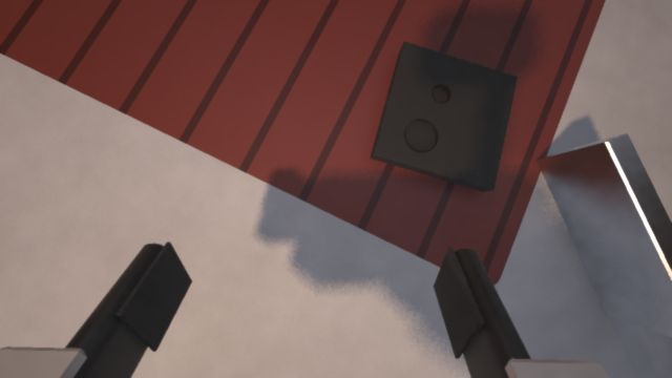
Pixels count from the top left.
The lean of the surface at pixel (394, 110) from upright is 90 degrees.
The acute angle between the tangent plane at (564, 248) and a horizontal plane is 0 degrees.
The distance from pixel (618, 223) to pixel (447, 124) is 0.095 meters.
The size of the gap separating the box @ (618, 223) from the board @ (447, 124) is 0.028 meters.
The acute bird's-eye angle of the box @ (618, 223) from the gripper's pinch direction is 68 degrees.
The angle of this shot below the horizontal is 83 degrees.
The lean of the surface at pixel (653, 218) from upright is 90 degrees.
